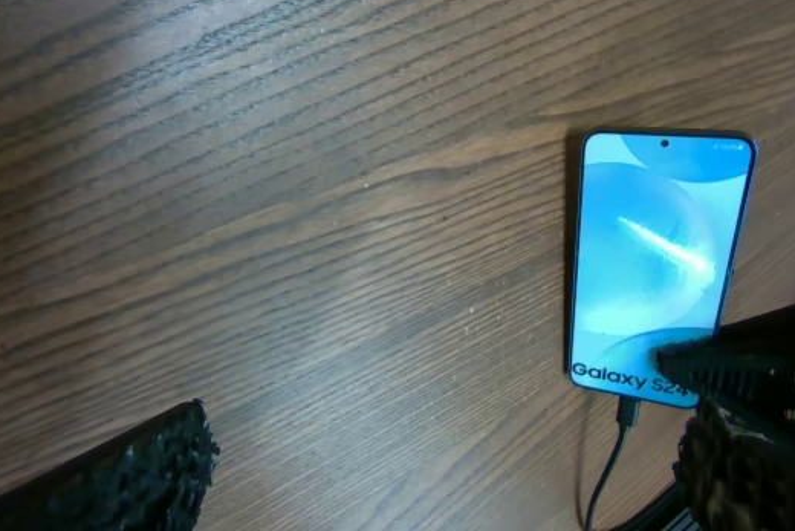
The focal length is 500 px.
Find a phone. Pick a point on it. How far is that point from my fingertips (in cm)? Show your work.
Where the fingertips would meet: pixel (452, 432), depth ≈ 9.5 cm
Phone: pixel (664, 181), depth ≈ 23.3 cm
Ahead = object depth - fingertip depth = 23.3 - 9.5 = 13.8 cm
Right of the fingertips ≈ 9.8 cm
Down from the fingertips ≈ -6.9 cm
Distance = sqrt(ahead^2 + right^2 + down^2) = sqrt(13.8^2 + 9.8^2 + (-6.9)^2) = 18.3 cm
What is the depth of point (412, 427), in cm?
25.6
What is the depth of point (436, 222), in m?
0.224
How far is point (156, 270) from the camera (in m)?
0.170
